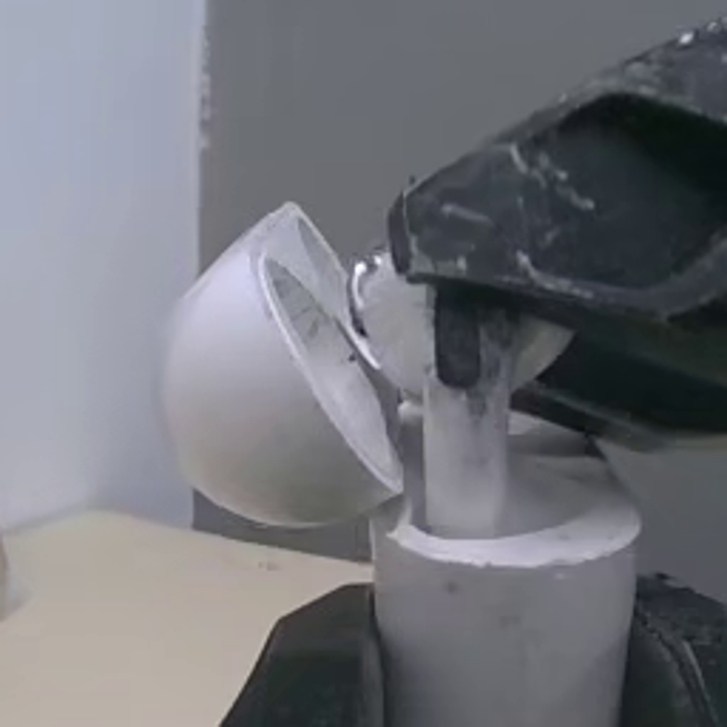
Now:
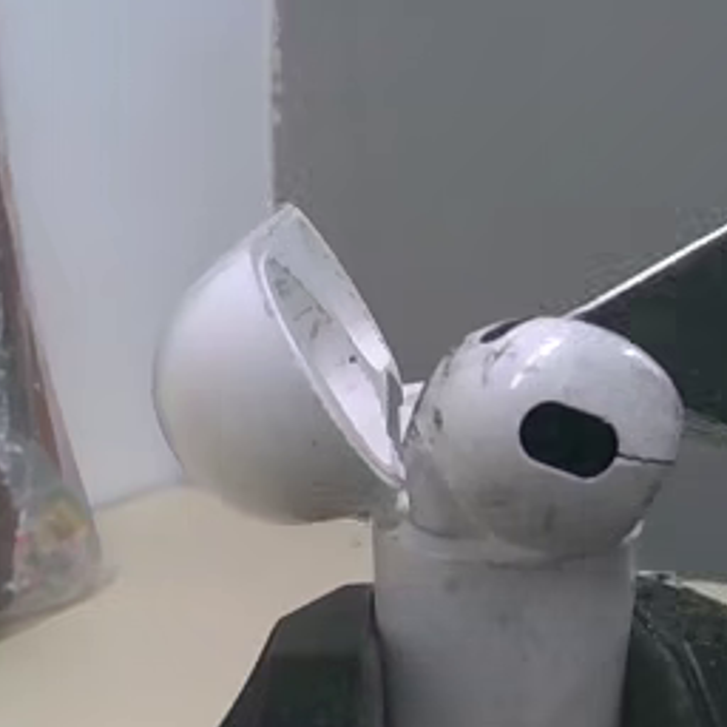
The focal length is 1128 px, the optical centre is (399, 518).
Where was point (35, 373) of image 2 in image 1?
out of view
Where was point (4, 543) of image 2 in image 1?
out of view
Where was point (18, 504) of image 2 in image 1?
out of view
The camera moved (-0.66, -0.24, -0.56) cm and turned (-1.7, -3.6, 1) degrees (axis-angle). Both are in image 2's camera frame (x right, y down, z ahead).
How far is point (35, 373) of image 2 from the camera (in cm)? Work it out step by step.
Same point in image 1: out of view, so can't triangulate
Depth ≈ 63.1 cm
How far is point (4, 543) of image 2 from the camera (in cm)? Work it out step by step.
Same point in image 1: out of view, so can't triangulate
Depth ≈ 58.4 cm
